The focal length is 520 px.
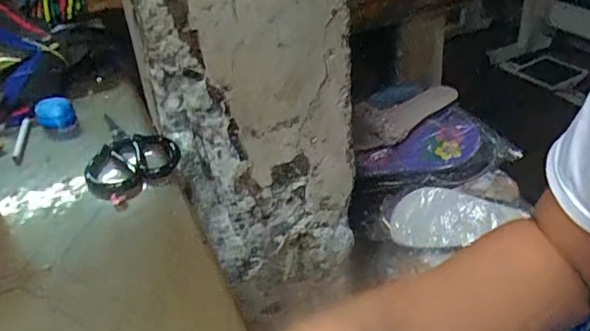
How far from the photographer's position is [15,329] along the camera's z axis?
1.307ft

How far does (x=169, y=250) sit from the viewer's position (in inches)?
18.25

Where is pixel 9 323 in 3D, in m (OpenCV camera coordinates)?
(-0.222, 0.123, 0.403)

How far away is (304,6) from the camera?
0.513 metres

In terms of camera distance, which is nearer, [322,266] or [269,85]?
[269,85]

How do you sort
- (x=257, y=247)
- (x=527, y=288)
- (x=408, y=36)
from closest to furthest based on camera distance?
(x=527, y=288) → (x=257, y=247) → (x=408, y=36)

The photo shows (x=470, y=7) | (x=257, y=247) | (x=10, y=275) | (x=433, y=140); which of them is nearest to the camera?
(x=10, y=275)

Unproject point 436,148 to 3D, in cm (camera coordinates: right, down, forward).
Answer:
(22.9, -2.7, 83.9)

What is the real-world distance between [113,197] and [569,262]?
1.351 ft

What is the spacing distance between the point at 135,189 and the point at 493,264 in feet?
1.164

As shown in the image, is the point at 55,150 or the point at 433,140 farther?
the point at 433,140

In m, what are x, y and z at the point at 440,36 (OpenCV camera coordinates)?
(0.322, -0.285, 1.143)

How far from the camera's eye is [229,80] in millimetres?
524

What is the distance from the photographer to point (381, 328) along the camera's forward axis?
28.2 cm

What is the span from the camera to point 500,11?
1266mm

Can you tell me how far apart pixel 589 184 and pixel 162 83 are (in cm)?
40.3

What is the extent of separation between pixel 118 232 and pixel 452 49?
38.94 inches

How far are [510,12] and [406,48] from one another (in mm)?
421

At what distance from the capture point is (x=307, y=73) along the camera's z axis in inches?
22.35

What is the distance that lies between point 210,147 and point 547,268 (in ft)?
1.206

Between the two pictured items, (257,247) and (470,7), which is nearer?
(257,247)

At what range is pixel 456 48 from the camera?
1.246 meters

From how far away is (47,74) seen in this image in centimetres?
81.9
